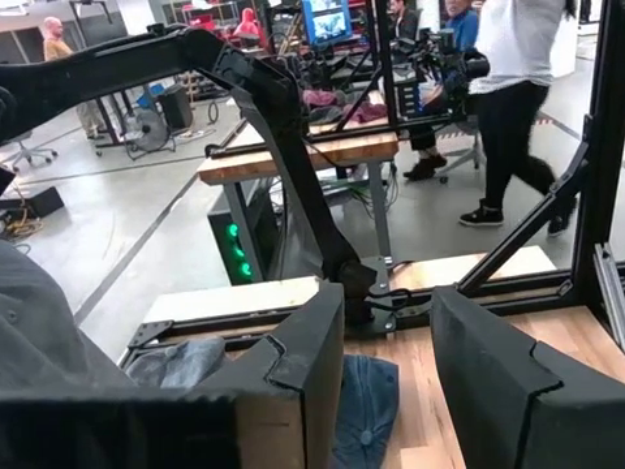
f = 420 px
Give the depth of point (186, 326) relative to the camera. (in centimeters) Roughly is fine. 77 cm
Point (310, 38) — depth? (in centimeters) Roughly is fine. 264 cm
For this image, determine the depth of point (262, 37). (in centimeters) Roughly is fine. 231 cm
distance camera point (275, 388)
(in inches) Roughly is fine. 2 in
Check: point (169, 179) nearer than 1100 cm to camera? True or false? true
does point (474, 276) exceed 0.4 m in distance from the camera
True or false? true
